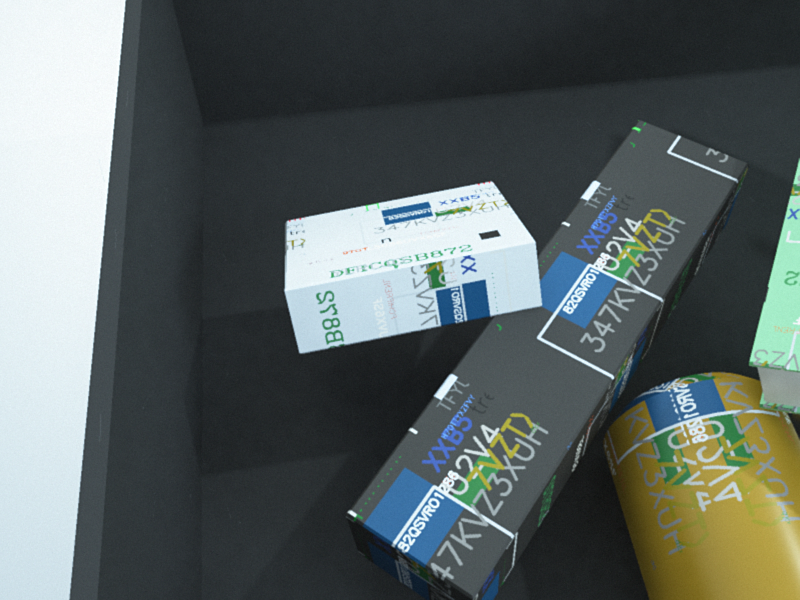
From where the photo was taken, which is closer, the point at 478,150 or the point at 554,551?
the point at 554,551

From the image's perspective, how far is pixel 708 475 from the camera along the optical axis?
27.1cm

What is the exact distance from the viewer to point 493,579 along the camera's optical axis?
26.6 centimetres

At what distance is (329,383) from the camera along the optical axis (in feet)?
1.19

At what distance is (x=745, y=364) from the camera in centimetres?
36.5

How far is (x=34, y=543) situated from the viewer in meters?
0.33

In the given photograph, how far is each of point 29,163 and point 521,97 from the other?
0.840 ft

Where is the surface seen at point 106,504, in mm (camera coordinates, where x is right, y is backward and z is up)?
(-69, -209, -48)

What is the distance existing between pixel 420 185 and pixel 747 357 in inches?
6.64

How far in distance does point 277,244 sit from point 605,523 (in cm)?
19.0

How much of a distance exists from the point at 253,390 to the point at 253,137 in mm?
152

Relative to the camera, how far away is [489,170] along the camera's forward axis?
0.44 meters

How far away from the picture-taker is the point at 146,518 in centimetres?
24.5

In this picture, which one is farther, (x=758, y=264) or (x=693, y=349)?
(x=758, y=264)

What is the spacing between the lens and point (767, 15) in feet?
1.49

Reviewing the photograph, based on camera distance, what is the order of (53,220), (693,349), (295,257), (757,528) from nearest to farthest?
1. (757,528)
2. (295,257)
3. (693,349)
4. (53,220)

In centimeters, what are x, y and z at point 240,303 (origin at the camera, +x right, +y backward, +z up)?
(-7.0, -38.9, -0.2)
